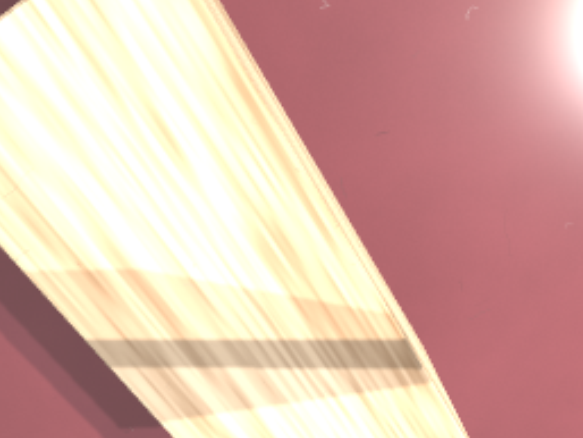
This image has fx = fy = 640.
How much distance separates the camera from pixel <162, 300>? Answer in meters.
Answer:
About 0.123 m from the camera.
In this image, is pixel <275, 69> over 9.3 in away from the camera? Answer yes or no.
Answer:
No
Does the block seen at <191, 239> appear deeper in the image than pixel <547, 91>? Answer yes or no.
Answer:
No
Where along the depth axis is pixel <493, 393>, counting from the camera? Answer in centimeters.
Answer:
Roughly 21.2 cm from the viewpoint.
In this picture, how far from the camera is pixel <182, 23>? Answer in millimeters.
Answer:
The camera is 105 mm from pixel <182, 23>.
